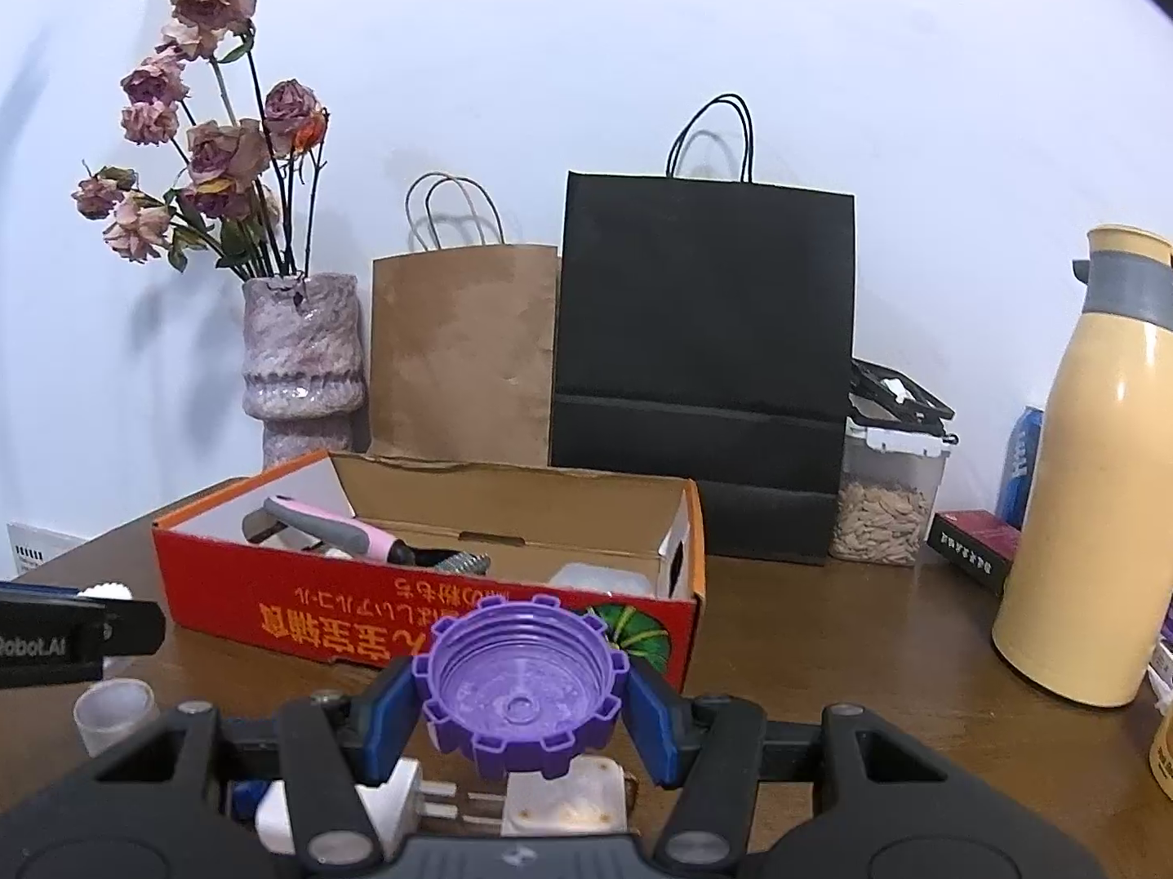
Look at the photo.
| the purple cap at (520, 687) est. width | 1.8 inches. |
